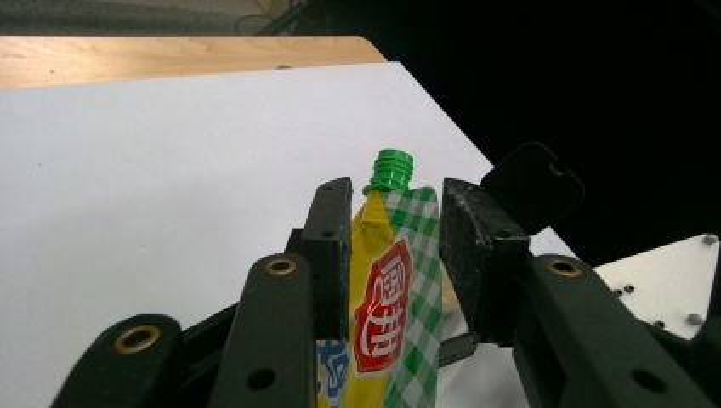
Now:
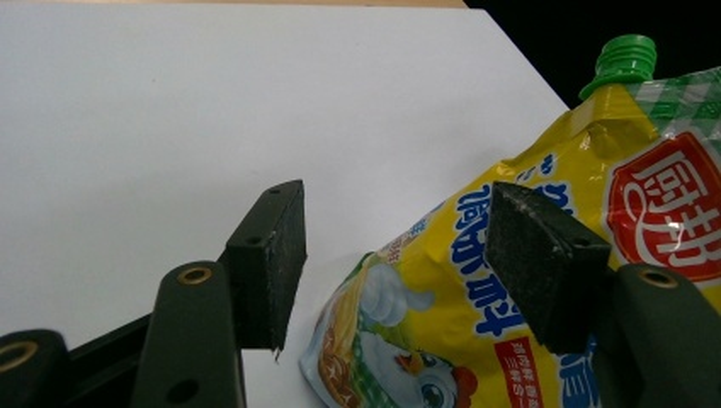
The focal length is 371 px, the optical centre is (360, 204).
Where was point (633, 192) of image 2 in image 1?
[378, 285]
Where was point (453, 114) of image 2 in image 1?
[359, 168]
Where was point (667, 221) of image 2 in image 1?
[384, 315]
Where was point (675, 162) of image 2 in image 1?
[397, 263]
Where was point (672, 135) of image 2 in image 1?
[398, 240]
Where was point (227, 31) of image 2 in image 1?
[127, 108]
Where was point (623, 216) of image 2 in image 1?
[365, 306]
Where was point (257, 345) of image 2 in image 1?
on the gripper
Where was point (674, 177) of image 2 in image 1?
[396, 275]
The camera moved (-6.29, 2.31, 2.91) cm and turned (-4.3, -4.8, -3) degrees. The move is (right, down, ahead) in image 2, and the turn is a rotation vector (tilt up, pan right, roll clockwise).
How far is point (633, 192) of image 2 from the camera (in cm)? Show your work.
Same point in image 1: (378, 285)
Lens distortion: small
With the camera's turn undone = (378, 285) rotated by (4.3, 4.8, 3) degrees = (405, 258)
Shift in x = 405 - 633 = -228 px
Pixels from centre = 405 - 360 = 45 px
Depth = (focal length × move right - pixels from centre × move ahead) / shift = (371 × (-6.29) - 45 × 2.91) / (-228) = (-2333.59 - 130.95) / (-228) = -2464.54 / (-228) = 10.8 cm
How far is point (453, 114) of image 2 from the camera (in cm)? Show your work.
Same point in image 1: (359, 168)
Lens distortion: small
With the camera's turn undone = (359, 168) rotated by (4.3, 4.8, 3) degrees = (393, 140)
Shift in x = 393 - 453 = -60 px
Pixels from centre = 393 - 360 = 33 px
Depth = (focal length × move right - pixels from centre × move ahead) / shift = (371 × (-6.29) - 33 × 2.91) / (-60) = (-2333.59 - 96.03) / (-60) = -2429.62 / (-60) = 40.5 cm
